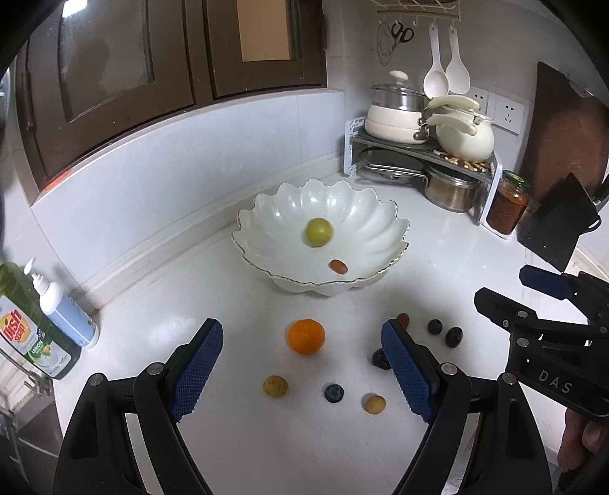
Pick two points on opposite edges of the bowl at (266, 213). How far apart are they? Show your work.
Actual span ≈ 27.0 cm
Edges: (232, 232), (407, 242)
Span in the image = √((407 − 232)² + (242 − 232)²) = 175 px
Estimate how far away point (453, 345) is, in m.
0.248
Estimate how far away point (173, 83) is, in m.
0.305
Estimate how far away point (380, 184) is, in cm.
59.9
